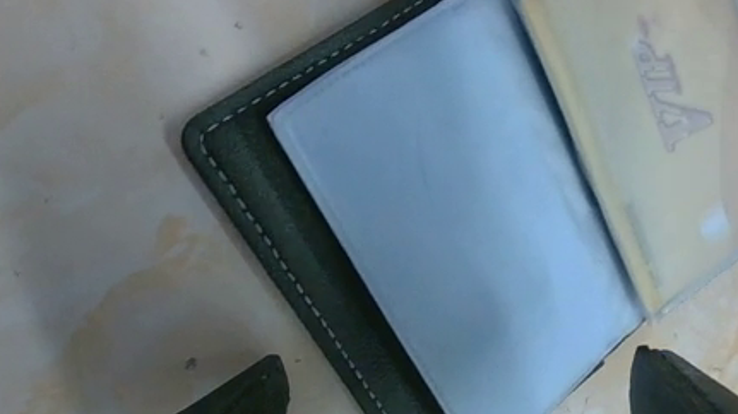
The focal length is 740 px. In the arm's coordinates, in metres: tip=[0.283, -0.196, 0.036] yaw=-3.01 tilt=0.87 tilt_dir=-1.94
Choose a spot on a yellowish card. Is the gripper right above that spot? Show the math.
Yellowish card: at (658, 103)
Spot straight below the gripper: (438, 355)
Gap right in the image ~ 0.055 m
Gap up in the image ~ 0.055 m
Image right, in the arm's axes = (cos(yaw), sin(yaw)) = (cos(-3.01), sin(-3.01)) = (-0.991, -0.131)
Image up, in the arm's axes = (-sin(yaw), cos(yaw)) = (0.131, -0.991)
Move = gap right * image right + gap up * image up = 0.055 * (-0.991, -0.131) + 0.055 * (0.131, -0.991) = (-0.047, -0.062) m
Goal = tip + move = (0.283, -0.196) + (-0.047, -0.062) = (0.236, -0.258) m
Length of the move = sqrt((-0.047)**2 + (-0.062)**2) = 0.078 m
Lined up (within 0.02 m)? 0.078 >= 0.02, so no
